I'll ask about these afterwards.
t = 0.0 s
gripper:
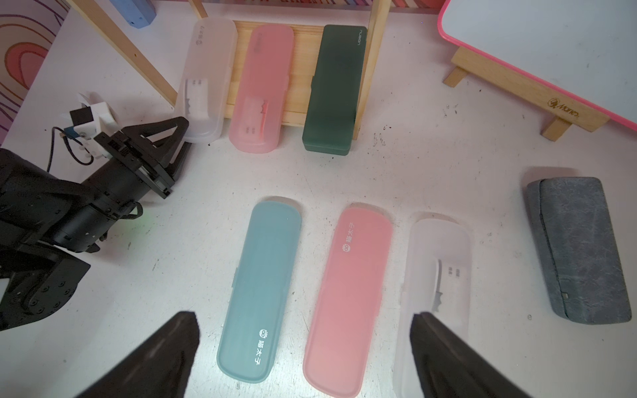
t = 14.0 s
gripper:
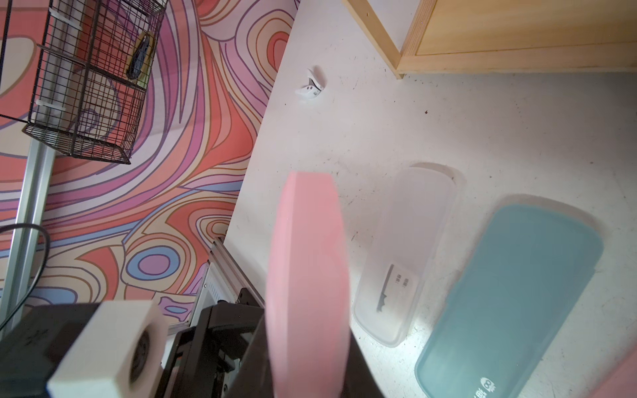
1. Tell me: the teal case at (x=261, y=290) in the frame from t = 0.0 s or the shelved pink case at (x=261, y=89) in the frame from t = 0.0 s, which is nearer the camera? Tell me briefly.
Should be the teal case.
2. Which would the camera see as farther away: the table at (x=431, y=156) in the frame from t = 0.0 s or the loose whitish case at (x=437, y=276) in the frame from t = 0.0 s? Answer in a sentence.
The more distant is the table.
